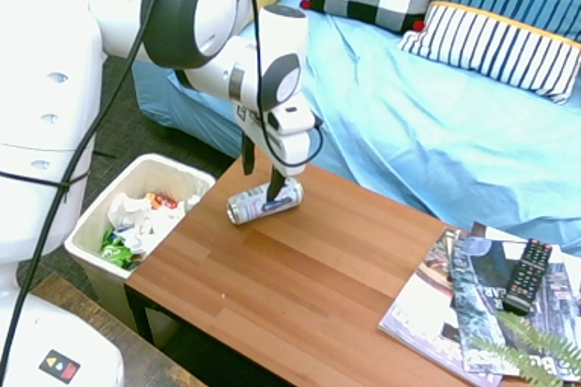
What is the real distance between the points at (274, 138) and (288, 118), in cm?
6.1
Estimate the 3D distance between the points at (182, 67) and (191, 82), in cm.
41.9
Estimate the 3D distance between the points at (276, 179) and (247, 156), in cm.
10.2
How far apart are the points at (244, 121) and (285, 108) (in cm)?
13.9
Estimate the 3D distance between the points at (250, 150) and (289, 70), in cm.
27.8
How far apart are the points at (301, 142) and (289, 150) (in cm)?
2.4
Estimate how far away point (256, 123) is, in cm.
104.7
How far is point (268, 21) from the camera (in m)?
0.887
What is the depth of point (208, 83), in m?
0.887
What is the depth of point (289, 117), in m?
0.955
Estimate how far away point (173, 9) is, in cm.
45.5
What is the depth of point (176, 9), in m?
0.455
